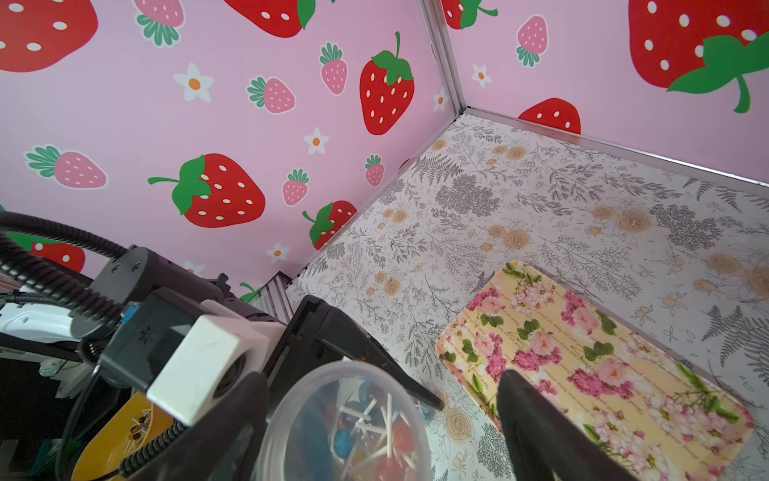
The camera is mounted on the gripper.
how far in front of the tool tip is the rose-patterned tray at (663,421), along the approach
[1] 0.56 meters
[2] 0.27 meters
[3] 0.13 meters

[3] 0.13 meters

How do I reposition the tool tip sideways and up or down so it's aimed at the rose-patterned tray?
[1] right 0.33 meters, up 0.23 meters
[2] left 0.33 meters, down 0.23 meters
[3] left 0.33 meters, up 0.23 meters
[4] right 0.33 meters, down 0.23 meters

[4] right 0.33 meters, down 0.23 meters

